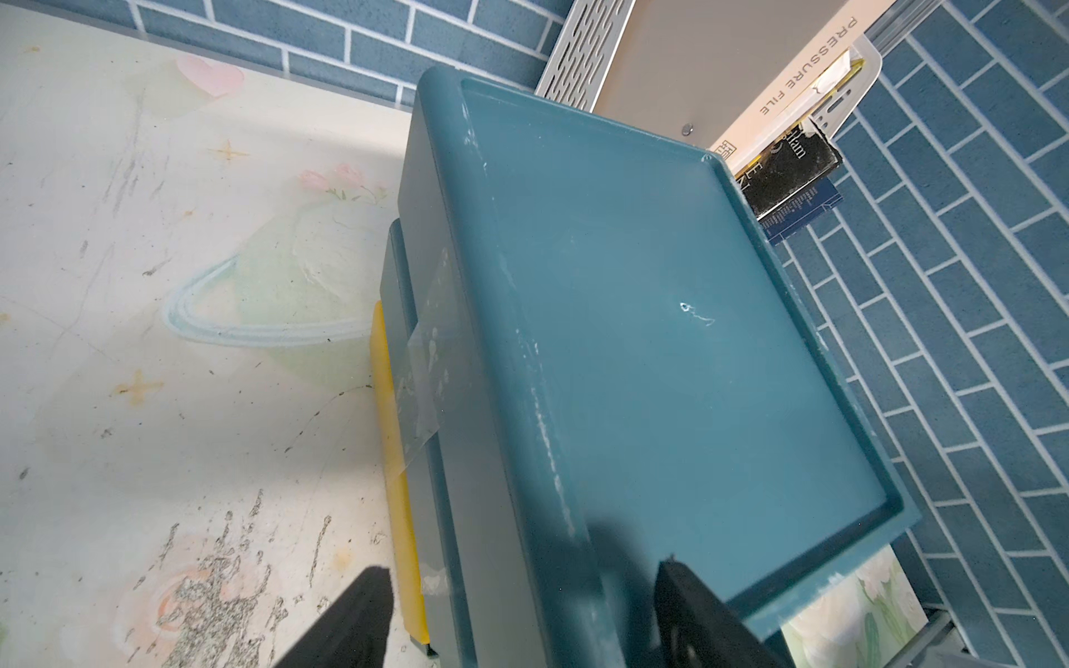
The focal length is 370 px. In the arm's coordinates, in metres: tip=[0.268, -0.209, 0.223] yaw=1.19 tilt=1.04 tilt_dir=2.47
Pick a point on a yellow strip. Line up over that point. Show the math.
Yellow strip: pixel (413, 613)
Going straight down, the gripper lands at: (523, 567)
Gap right in the image ≈ 0.007 m, ignoring height (the point only appears left of the landing spot because of the viewpoint)
Gap up in the image ≈ -0.019 m
Image right, in the arm's axes = (cos(yaw), sin(yaw)) = (cos(1.19), sin(1.19)) = (0.372, 0.928)
Image up, in the arm's axes = (-sin(yaw), cos(yaw)) = (-0.928, 0.372)
Move = gap right * image right + gap up * image up = 0.007 * (0.372, 0.928) + (-0.019) * (-0.928, 0.372) = (0.020, -0.001) m
Target = tip + move = (0.268, -0.209) + (0.020, -0.001) = (0.288, -0.210) m
Length of the move = sqrt(0.020^2 + (-0.001)^2) = 0.02002 m
Lined up to begin with (within 0.02 m)? 0.02002 >= 0.02, so no
